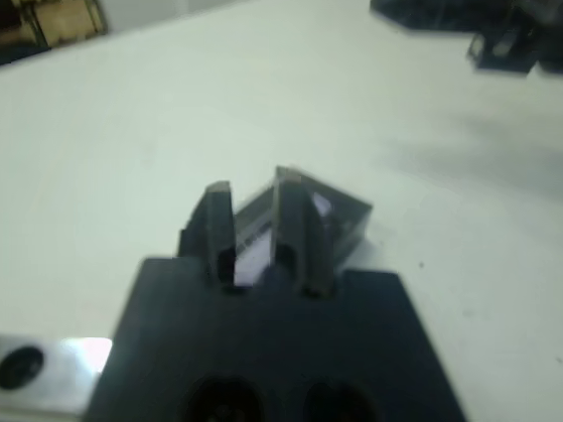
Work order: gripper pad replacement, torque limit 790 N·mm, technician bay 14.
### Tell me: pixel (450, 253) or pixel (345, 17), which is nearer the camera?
pixel (450, 253)

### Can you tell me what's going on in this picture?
A blurry close view shows a dark robotic gripper with its two fingers in front of a dark, box-shaped object on a pale surface.

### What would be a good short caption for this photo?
Gripper over a dark boxy object

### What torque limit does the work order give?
The work order gives a torque limit of 790 N·mm.

